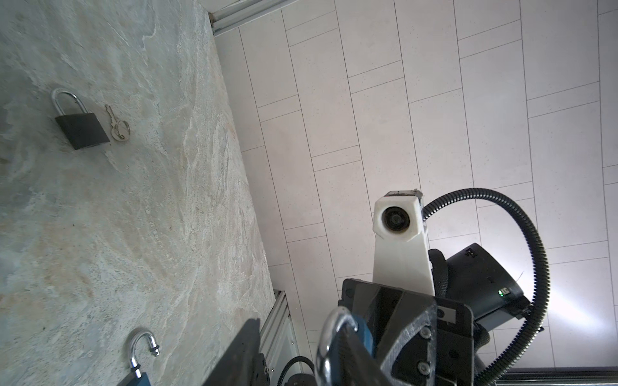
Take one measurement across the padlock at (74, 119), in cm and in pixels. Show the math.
Real size ≈ 2.9 cm
Edges: (61, 128), (87, 111)
Apparent size = √((87 − 61)² + (128 − 111)²) = 31 px
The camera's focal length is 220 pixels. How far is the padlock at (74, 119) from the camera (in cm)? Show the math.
Depth = focal length × real size ÷ apparent size = 220 × 2.9 ÷ 31 = 20.6 cm
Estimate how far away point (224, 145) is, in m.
0.48
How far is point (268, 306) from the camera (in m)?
0.55
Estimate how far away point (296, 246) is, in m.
0.65
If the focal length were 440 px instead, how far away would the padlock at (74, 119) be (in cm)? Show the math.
Depth = focal length × real size ÷ apparent size = 440 × 2.9 ÷ 31 = 41.2 cm
